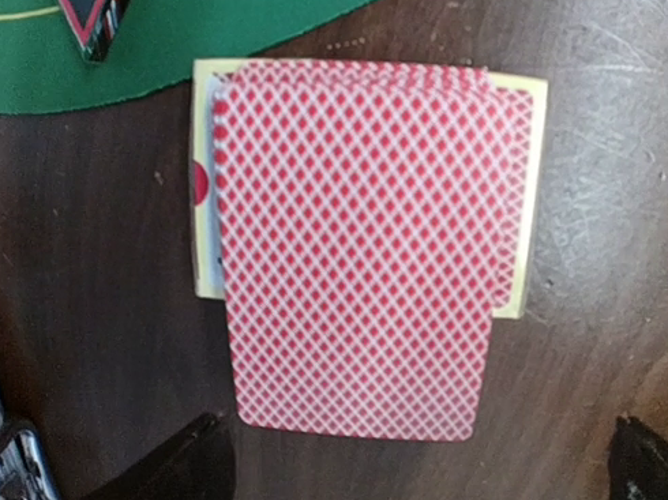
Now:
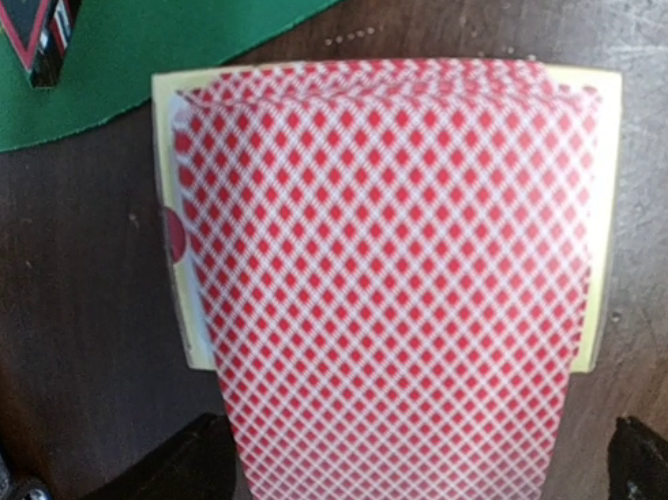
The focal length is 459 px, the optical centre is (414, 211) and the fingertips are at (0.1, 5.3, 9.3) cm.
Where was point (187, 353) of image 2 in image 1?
[195, 283]
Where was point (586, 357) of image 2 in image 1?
[516, 306]
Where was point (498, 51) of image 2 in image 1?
[458, 61]
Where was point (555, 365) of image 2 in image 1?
[489, 307]
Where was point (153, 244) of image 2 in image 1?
[171, 198]
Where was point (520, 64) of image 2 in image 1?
[468, 70]
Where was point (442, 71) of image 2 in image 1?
[410, 72]
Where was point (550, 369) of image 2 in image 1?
[485, 310]
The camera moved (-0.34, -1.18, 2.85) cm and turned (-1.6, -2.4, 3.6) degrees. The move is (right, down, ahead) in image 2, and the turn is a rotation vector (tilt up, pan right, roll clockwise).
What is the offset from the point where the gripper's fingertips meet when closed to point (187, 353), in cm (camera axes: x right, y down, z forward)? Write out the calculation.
Same point in image 1: (195, 283)
Lens distortion: too large to triangulate
Estimated depth ≈ 9.1 cm
Right of the camera ≈ -5.1 cm
Down from the camera ≈ 3.2 cm
Offset = (right, down, depth) - fingertips = (-5.1, 3.2, 9.1) - (0.1, 5.3, 9.3) = (-5.2, -2.1, -0.2) cm
Between the fingers? no
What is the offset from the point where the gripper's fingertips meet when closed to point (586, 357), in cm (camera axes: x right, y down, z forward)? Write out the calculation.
Same point in image 1: (516, 306)
Lens distortion: too large to triangulate
Estimated depth ≈ 9.2 cm
Right of the camera ≈ 3.8 cm
Down from the camera ≈ 3.2 cm
Offset = (right, down, depth) - fingertips = (3.8, 3.2, 9.2) - (0.1, 5.3, 9.3) = (3.7, -2.1, -0.1) cm
Between the fingers? no
